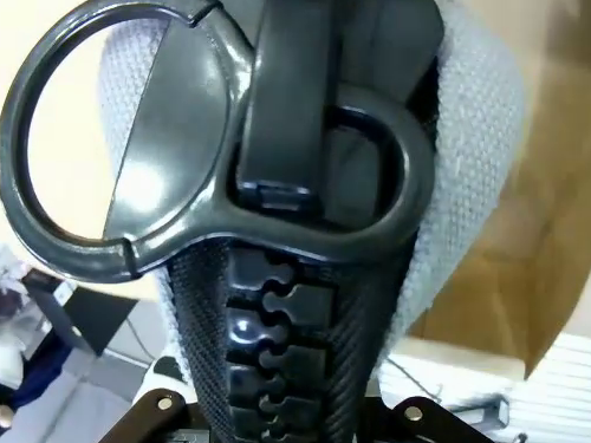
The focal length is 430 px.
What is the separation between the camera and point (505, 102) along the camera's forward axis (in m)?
0.064

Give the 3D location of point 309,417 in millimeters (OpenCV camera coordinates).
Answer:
(2, 33, 67)

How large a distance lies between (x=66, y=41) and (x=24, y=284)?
1.969 metres

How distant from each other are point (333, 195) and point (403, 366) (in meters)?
0.600

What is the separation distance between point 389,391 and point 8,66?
66.9 cm

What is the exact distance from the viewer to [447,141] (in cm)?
6.2

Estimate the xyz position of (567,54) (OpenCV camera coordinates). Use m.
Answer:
(0.124, -0.077, 0.159)

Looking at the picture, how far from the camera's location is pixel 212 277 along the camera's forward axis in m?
0.062

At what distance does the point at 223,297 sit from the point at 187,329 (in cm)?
1.2

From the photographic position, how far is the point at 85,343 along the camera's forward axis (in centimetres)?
180.3

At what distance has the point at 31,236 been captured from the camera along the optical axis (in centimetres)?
6.2

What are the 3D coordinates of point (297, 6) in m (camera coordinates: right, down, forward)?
(0.000, -0.031, 0.057)

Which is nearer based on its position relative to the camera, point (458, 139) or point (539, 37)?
point (458, 139)

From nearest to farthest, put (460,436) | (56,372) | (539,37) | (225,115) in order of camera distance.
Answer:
(225,115) < (460,436) < (539,37) < (56,372)

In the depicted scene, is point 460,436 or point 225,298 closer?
point 225,298

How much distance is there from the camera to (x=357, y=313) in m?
0.062

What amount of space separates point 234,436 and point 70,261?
0.141 ft

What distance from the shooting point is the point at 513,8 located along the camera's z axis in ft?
0.515

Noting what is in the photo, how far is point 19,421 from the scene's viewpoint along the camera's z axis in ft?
8.909

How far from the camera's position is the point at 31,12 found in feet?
0.449

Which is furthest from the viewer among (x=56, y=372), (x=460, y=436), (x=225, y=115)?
(x=56, y=372)

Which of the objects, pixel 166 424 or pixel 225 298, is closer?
pixel 225 298

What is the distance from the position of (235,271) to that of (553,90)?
18.6 centimetres
